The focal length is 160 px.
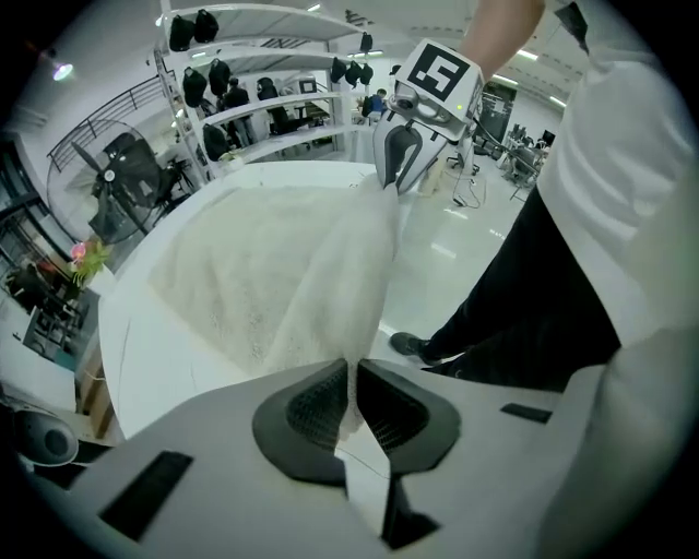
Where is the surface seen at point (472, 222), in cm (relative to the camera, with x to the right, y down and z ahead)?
(132.7, -62.9, 151.9)

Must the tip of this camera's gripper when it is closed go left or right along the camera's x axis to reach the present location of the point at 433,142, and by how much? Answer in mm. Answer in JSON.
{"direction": "right", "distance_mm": 97}

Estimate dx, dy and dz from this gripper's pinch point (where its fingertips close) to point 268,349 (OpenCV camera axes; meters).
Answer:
(-0.083, 0.010, 0.023)

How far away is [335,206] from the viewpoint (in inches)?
9.99

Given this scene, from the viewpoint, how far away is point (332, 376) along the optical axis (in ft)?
0.28

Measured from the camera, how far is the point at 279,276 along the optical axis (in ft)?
0.58

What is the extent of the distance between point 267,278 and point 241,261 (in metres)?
0.06

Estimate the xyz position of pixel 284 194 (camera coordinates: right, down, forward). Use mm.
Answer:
(-134, -170, 297)

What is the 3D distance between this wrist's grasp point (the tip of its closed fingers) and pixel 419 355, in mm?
773

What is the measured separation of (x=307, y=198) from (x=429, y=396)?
318 mm

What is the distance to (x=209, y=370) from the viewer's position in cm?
12.0

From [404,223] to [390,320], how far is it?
0.82 m

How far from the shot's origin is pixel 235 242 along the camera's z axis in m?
0.22

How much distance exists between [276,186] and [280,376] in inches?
15.53

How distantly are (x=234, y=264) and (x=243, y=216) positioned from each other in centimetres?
12.9

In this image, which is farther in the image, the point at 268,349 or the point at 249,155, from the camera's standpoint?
the point at 249,155

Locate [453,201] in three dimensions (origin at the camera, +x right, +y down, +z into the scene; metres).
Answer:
(1.268, -0.967, 1.739)

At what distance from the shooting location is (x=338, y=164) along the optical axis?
38.1cm

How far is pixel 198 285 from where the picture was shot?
0.590 feet

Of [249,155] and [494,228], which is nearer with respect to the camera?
[249,155]

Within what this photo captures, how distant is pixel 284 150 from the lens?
1945mm

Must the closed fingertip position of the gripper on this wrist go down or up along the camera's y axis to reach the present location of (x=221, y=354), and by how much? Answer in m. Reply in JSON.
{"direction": "down", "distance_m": 0.021}

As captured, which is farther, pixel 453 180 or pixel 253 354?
pixel 453 180

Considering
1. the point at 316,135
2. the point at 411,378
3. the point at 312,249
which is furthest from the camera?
the point at 316,135

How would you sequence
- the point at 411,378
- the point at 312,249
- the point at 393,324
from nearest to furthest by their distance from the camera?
the point at 411,378, the point at 312,249, the point at 393,324

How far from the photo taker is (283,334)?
141 millimetres

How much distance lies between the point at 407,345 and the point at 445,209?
1.63m
